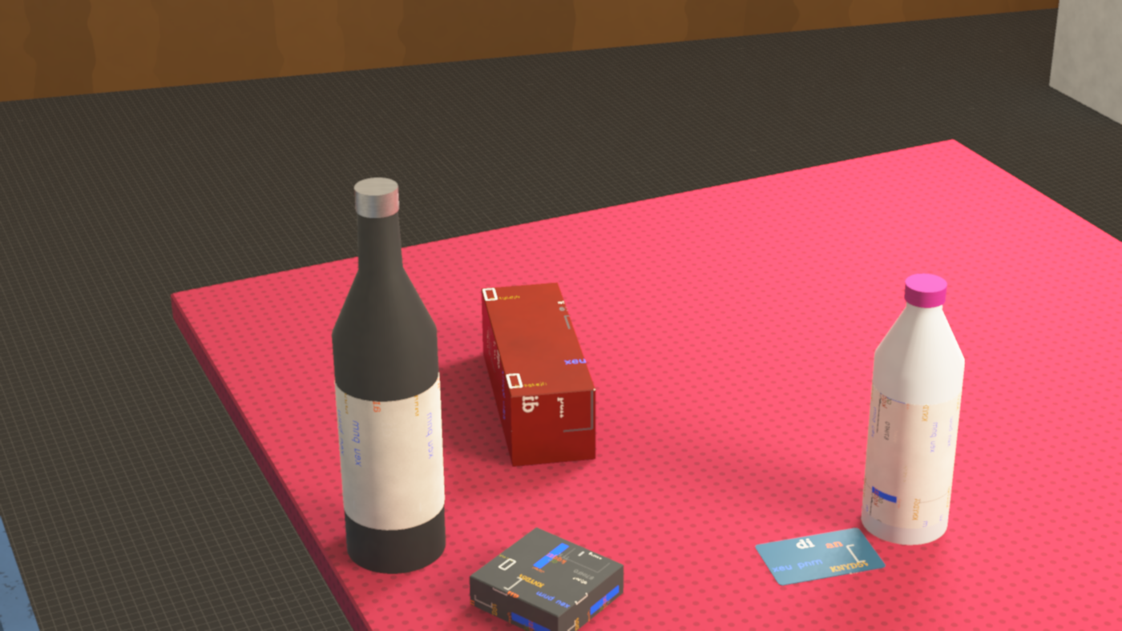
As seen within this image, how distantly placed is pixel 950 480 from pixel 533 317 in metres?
0.394

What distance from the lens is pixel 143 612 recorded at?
2867mm

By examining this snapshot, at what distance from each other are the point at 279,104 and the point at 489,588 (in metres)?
3.418

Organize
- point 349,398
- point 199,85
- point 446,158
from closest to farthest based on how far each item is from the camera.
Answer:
point 349,398, point 446,158, point 199,85

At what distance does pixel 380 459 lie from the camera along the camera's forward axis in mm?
1390

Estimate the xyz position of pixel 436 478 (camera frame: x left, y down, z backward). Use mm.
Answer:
(92, 121, -1423)

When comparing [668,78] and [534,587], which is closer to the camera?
[534,587]

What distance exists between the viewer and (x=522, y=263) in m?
1.896

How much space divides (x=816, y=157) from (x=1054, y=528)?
2927 mm

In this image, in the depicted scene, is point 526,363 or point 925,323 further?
point 526,363

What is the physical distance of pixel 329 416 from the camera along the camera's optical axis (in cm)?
164.0

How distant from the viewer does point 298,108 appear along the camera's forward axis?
15.225 feet

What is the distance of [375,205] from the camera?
1.320 meters

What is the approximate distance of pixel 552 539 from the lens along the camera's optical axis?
143.0 centimetres

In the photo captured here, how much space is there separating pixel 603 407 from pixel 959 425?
0.990 feet

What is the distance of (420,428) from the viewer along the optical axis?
1.388 meters

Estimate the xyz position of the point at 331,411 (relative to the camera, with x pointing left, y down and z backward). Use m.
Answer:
(0.197, 0.083, -1.647)
